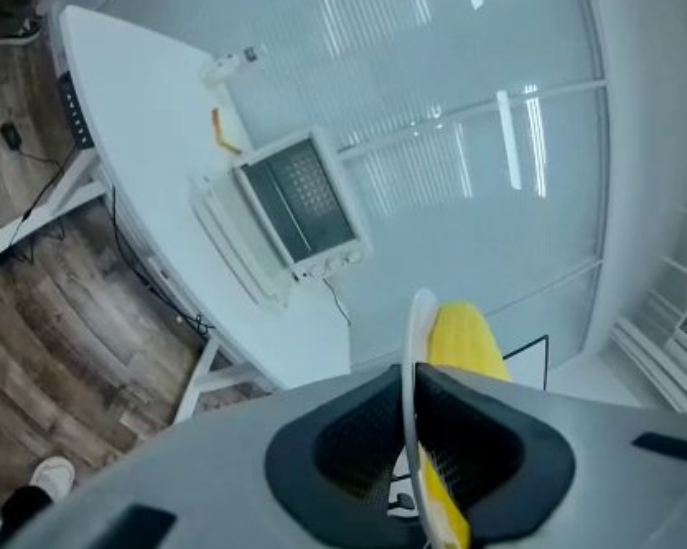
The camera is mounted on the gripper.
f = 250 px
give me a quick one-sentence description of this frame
A gripper with black fingers holds a thin white plate-like item edge-on with something yellow right beside it, while a white toaster oven with its door open sits on a white table behind.
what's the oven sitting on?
a white table
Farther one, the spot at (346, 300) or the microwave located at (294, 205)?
The spot at (346, 300)
